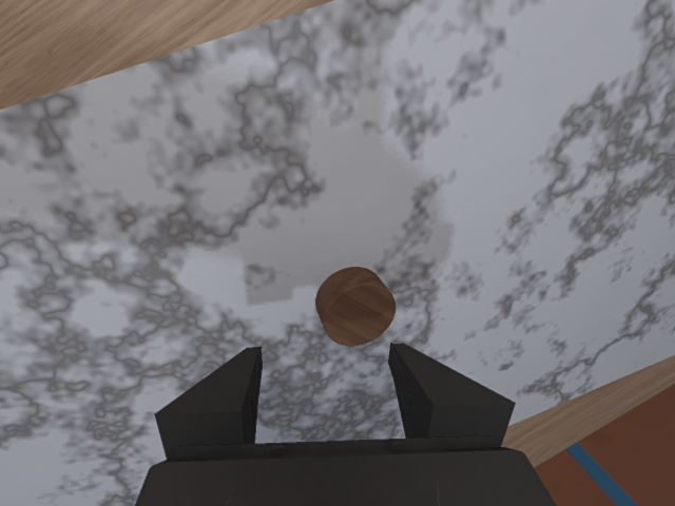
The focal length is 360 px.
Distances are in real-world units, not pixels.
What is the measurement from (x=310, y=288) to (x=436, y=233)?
8.3cm

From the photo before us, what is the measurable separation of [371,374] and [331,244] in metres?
0.113

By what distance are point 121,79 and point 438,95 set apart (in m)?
0.145

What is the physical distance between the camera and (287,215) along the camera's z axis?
189mm

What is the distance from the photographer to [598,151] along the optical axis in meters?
0.230

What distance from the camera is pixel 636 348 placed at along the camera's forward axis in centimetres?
34.5

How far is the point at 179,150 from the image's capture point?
160mm

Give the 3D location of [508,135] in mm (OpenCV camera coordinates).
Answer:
(94, -65, 207)

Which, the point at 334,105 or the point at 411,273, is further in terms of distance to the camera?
the point at 411,273

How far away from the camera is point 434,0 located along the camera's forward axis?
0.165 metres

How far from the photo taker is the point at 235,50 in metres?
0.150

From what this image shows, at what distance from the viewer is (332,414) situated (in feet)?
0.886

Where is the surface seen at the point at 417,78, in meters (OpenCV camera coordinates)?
(0.038, -0.084, 0.178)

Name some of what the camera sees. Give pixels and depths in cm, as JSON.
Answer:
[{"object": "cylinder", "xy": [354, 306], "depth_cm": 20.3}]

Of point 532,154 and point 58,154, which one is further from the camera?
point 532,154

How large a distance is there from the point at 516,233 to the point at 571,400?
21.6cm

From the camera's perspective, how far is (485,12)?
0.174 m

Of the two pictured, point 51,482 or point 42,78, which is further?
point 51,482
